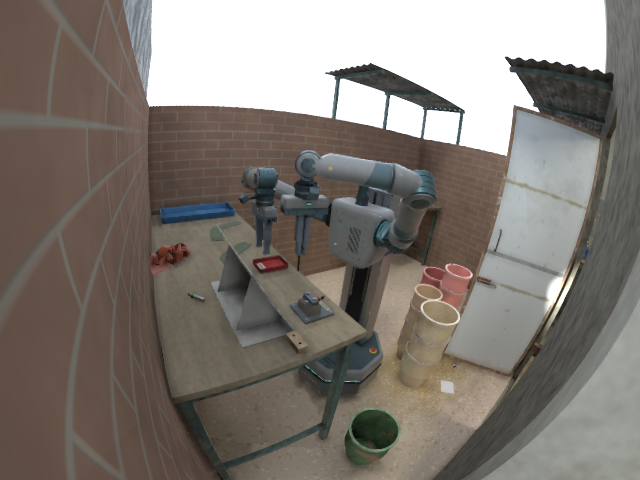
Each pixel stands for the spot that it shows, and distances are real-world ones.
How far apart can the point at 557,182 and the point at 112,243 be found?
2.007 metres

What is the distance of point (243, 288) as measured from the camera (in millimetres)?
1067

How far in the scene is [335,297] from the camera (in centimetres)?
260.1

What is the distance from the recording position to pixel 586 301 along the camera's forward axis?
42.3 centimetres

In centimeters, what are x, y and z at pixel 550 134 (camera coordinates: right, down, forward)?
(141.3, -64.7, 109.1)

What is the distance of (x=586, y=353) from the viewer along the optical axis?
244mm

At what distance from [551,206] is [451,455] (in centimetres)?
163.8

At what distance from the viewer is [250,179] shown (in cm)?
94.0

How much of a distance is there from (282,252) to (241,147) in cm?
111.7

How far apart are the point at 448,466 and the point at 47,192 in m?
1.652

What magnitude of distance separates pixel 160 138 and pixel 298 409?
208.5 cm

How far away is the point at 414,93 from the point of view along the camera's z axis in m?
2.393

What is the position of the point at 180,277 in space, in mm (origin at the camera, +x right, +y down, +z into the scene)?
(-630, 169, 1073)

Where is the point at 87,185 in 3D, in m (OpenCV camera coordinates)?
(-0.246, -0.058, 0.200)

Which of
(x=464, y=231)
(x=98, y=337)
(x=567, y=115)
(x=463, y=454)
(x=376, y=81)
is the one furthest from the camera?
(x=464, y=231)

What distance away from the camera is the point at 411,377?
1.523 meters

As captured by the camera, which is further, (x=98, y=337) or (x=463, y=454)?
(x=463, y=454)

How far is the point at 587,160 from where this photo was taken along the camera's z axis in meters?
0.983

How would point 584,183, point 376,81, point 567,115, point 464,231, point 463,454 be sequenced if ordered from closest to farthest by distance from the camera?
point 463,454
point 584,183
point 567,115
point 376,81
point 464,231

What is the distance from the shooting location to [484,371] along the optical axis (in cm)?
169.1

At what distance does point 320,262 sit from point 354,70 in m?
2.040

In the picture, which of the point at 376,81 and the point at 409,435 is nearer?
the point at 409,435
